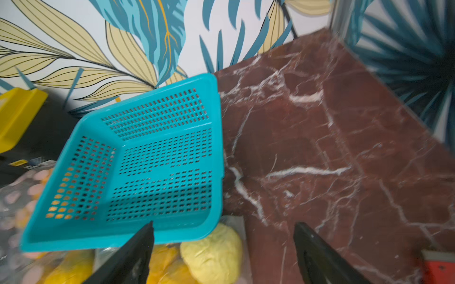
Would a 140 mm advance of the TCP along its approach vector fall short of the teal basket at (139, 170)?
Yes.
Could you work out how far sideways the hand needs to shift to line up with the teal basket? In mm, please.
206 mm to the left.
